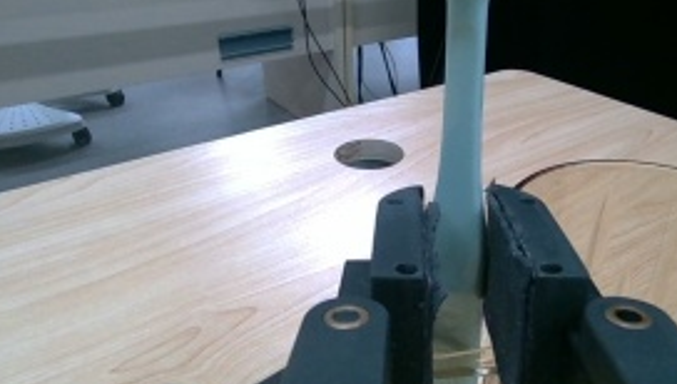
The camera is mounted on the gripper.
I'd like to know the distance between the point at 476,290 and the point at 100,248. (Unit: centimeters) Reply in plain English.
Measured in 3D, the distance from the point at 476,290 to the point at 100,248 is 25.2 centimeters.
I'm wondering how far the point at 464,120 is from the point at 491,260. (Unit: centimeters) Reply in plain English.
The estimated distance from the point at 464,120 to the point at 491,260 is 2.5 centimeters.
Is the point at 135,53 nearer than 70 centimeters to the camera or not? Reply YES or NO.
NO
